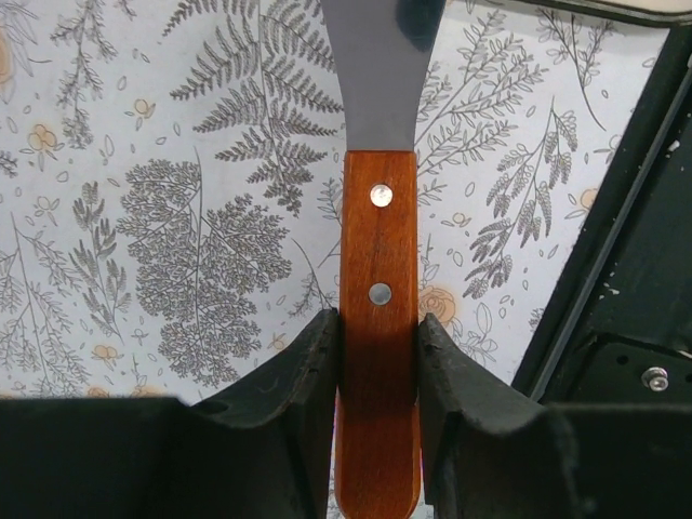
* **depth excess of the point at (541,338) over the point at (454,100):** 4 cm
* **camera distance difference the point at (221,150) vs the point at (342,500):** 13 cm
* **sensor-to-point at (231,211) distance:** 27 cm
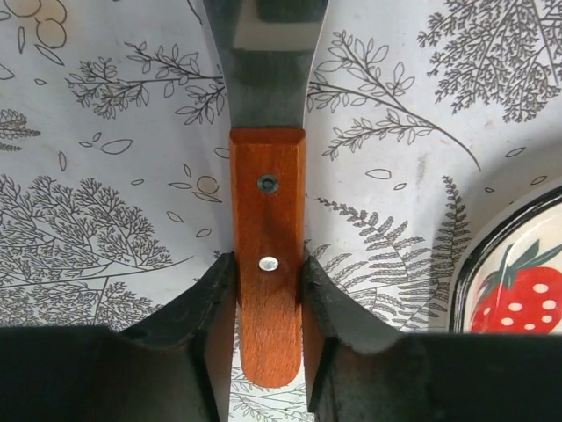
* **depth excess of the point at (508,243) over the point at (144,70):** 3 cm
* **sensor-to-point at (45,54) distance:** 11 cm
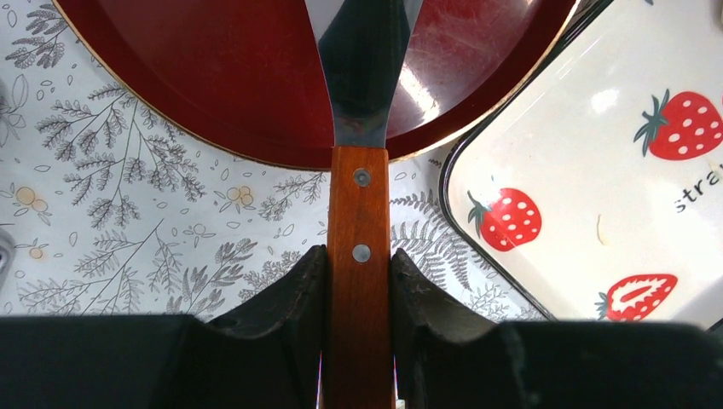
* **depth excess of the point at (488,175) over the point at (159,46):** 4 cm
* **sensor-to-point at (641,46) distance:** 23 cm
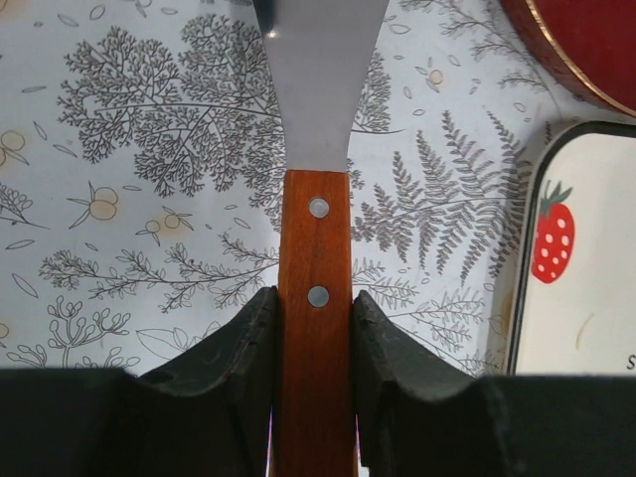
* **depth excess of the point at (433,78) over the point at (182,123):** 3 cm
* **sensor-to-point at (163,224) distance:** 20 cm
